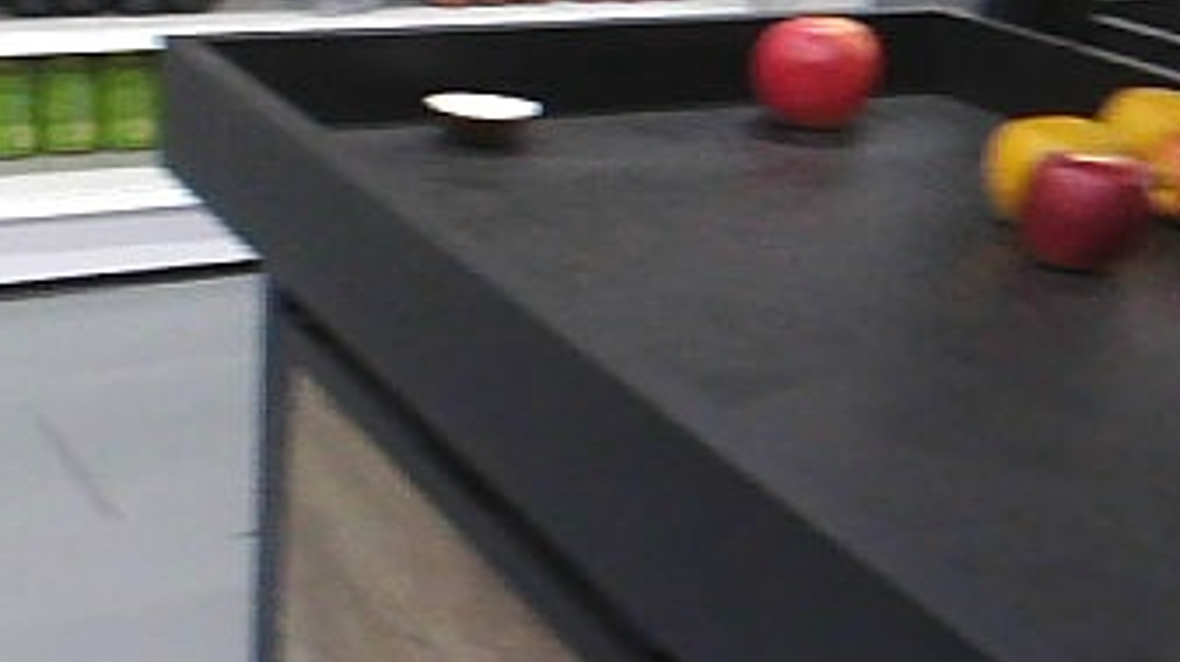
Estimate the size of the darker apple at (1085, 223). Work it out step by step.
Physical span ≈ 7.2 cm
Opposite edges: (1085, 155), (1085, 271)
Span in the image = 271 - 155 = 116 px
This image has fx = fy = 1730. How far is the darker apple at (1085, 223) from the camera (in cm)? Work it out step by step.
Distance = focal length × physical span / span in the image = 1730 × 7.2 / 116 = 107.4 cm
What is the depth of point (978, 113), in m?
1.478
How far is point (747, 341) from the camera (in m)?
0.951
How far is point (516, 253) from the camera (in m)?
1.068
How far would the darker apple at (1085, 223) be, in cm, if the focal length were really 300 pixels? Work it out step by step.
Distance = focal length × physical span / span in the image = 300 × 7.2 / 116 = 18.6 cm
